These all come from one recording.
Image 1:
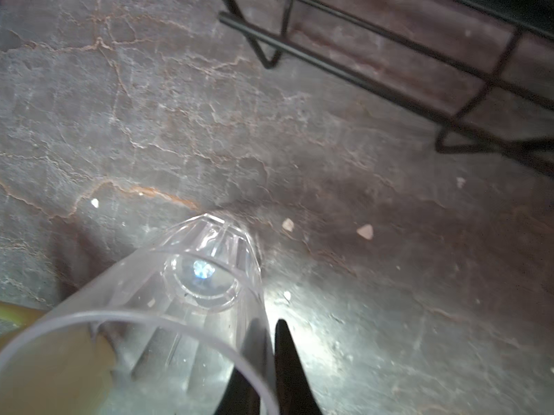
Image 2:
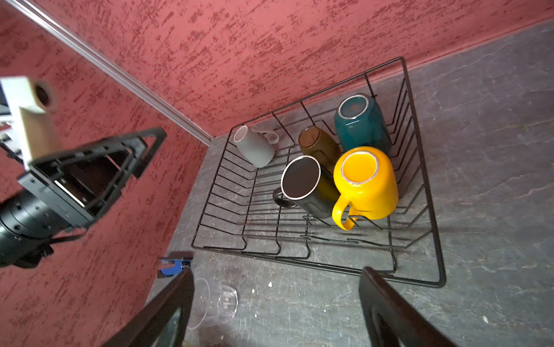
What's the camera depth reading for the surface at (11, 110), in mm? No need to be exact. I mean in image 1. 168 mm
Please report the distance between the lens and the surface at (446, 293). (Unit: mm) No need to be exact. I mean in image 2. 259 mm
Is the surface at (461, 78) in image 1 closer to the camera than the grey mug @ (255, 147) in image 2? yes
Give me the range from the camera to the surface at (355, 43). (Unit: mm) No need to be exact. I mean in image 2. 448 mm
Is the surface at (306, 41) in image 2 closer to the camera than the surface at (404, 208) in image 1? no
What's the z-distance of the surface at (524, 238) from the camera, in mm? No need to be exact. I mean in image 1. 142 mm
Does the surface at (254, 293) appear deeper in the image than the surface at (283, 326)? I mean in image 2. yes
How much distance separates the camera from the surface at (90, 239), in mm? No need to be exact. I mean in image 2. 621 mm
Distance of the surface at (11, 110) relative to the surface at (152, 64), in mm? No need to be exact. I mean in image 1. 123 mm
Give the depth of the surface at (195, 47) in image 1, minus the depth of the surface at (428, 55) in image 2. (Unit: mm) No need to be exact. -279 mm
